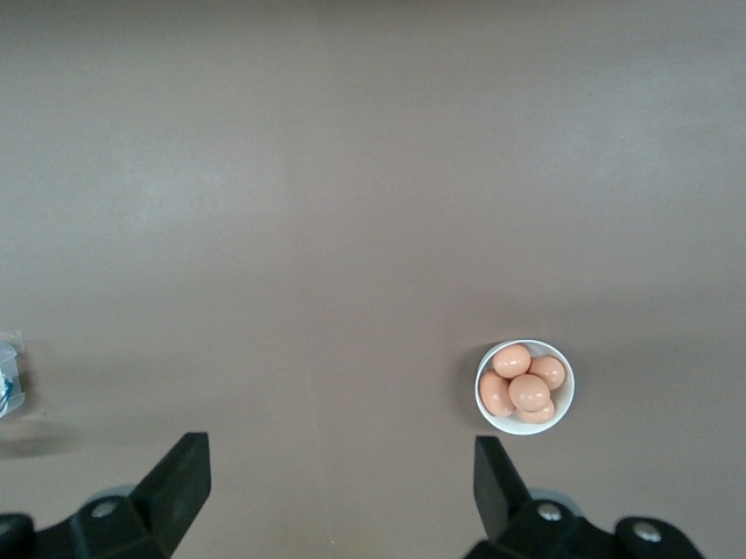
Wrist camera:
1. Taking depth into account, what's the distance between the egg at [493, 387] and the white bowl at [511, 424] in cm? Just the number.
5.0
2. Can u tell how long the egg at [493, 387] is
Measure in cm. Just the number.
5.6
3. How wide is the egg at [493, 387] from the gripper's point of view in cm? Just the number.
3.4
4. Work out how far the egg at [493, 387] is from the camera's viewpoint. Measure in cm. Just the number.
54.0
